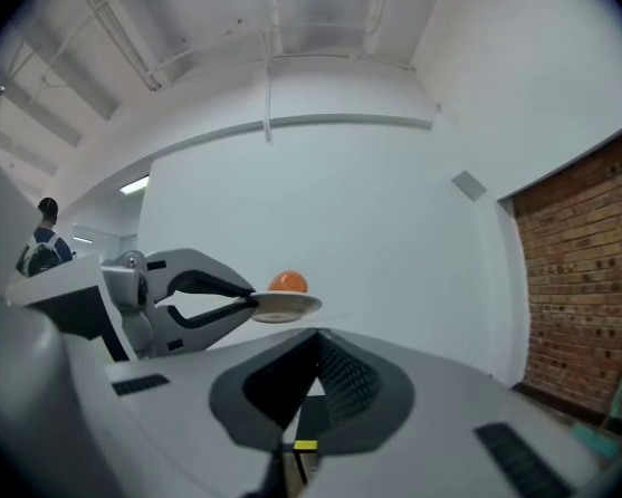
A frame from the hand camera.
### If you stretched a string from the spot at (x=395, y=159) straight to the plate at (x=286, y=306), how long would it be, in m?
1.145 m

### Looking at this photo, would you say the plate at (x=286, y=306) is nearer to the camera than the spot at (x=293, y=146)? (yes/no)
Yes

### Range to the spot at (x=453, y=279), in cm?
80.1 cm

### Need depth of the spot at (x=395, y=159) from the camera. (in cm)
94.0 cm

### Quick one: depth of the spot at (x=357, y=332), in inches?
31.0 in

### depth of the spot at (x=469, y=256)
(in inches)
32.2 in

